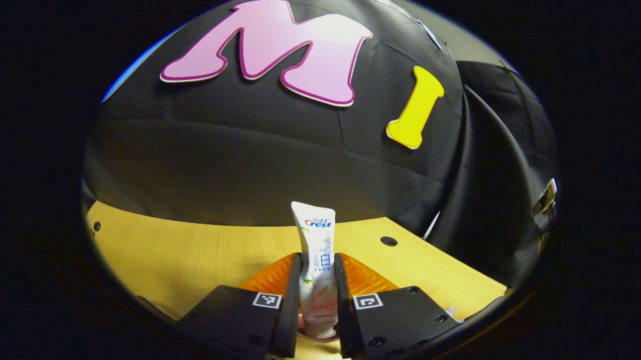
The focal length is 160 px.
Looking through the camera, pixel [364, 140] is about three hundred thirty-four millimetres away.
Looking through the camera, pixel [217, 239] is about two hundred sixty-one millimetres away.
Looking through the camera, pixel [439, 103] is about three hundred eighty-four millimetres away.
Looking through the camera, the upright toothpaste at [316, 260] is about one hundred sixteen millimetres away.
